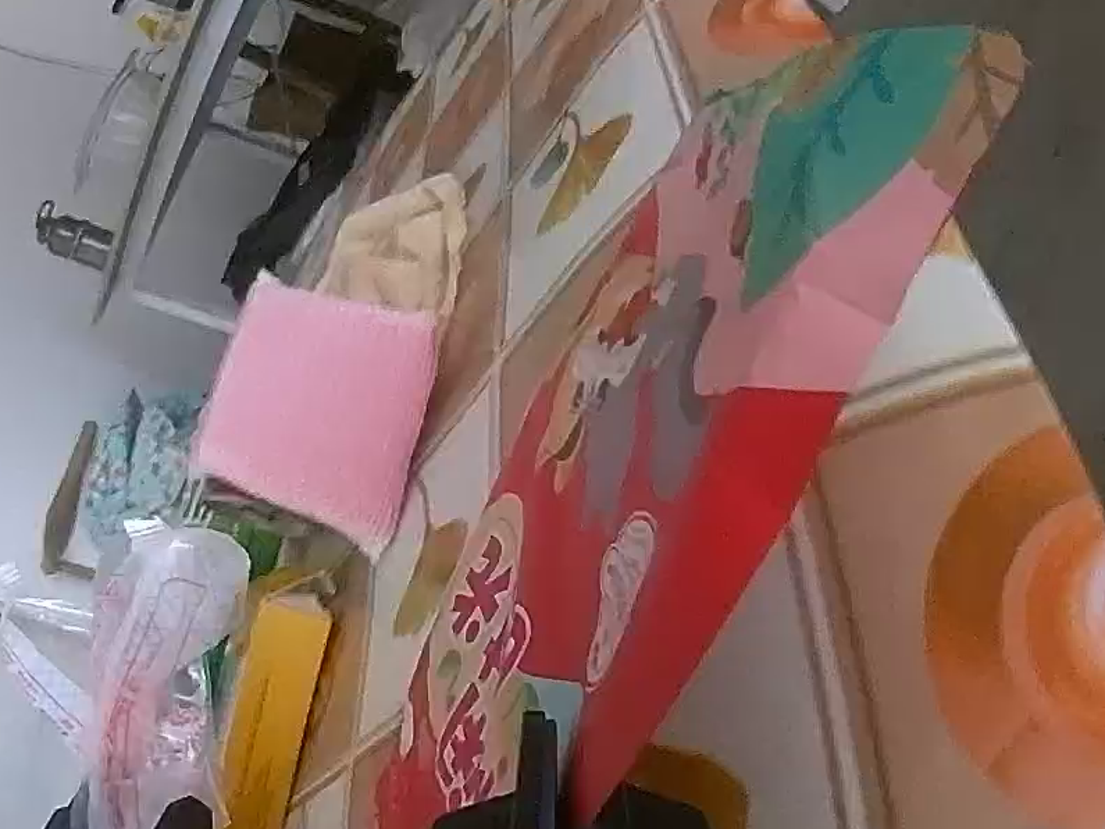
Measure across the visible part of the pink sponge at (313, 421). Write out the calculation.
True span ≈ 8.4 cm
Endpoints: (289, 509), (347, 300)
Apparent span = √((347 - 289)² + (509 - 300)²) = 217 px
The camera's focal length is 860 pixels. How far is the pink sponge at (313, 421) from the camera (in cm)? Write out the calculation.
Depth = focal length · true span / apparent span = 860 · 8.4 / 217 = 33.3 cm
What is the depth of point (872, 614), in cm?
11.9
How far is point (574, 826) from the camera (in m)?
0.107
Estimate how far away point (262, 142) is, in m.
1.830
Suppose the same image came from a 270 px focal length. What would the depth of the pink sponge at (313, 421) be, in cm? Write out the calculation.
Depth = focal length · true span / apparent span = 270 · 8.4 / 217 = 10.5 cm
